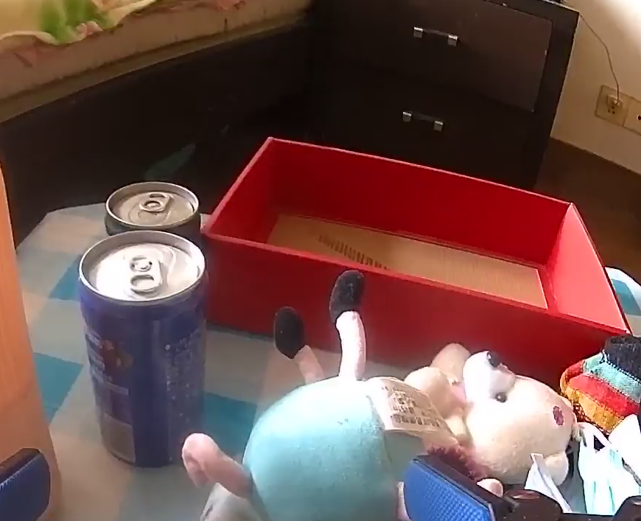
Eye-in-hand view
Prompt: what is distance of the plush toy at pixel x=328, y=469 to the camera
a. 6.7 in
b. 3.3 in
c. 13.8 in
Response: a

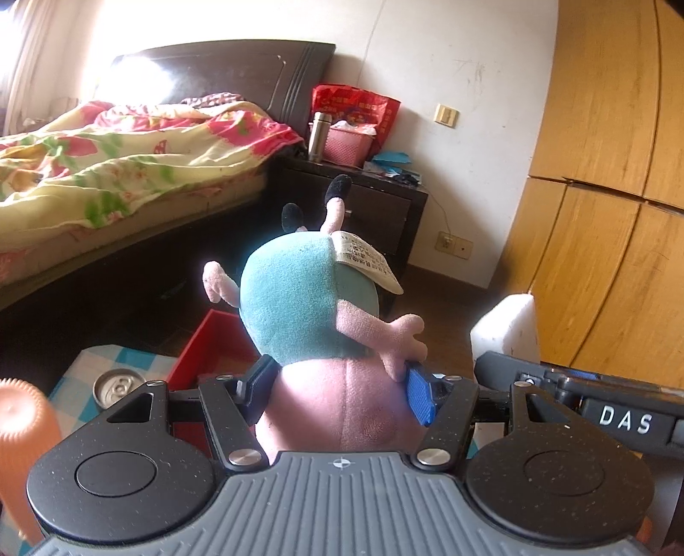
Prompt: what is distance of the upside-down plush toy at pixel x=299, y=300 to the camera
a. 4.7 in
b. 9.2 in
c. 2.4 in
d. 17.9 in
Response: a

